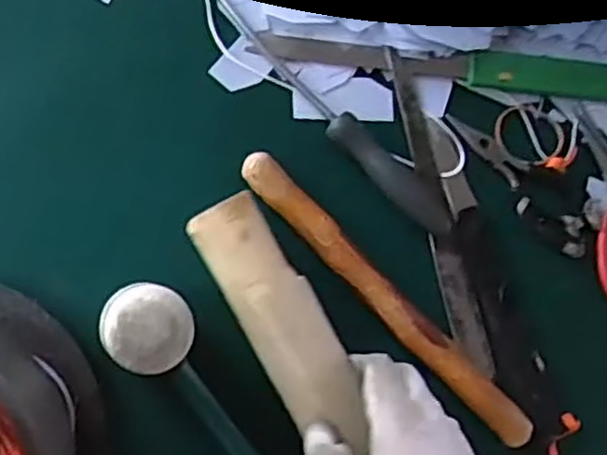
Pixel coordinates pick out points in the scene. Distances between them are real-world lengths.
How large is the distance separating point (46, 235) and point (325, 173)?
0.603 ft

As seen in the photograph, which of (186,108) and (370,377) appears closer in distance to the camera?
(370,377)

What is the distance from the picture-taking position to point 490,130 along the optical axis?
0.505 meters

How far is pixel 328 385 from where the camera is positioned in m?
0.412

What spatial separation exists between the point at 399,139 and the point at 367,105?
3.1 centimetres

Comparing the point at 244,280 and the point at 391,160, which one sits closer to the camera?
the point at 244,280

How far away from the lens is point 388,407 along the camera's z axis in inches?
15.43

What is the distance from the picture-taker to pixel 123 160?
1.497 feet

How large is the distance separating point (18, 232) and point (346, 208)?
0.211 m

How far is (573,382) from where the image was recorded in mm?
488

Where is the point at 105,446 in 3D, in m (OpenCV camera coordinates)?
(-0.117, 0.129, 0.419)

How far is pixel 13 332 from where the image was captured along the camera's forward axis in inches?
15.85

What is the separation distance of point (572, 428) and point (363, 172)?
0.700ft

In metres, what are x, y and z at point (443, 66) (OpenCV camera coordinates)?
(0.095, -0.109, 0.494)

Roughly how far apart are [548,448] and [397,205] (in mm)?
186

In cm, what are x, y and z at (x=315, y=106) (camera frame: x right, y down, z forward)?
(0.8, -8.0, 47.8)

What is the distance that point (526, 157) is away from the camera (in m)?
0.501

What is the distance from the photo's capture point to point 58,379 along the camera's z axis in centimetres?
40.5

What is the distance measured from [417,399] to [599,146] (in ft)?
0.779

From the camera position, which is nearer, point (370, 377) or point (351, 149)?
point (370, 377)

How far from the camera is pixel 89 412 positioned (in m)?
0.416
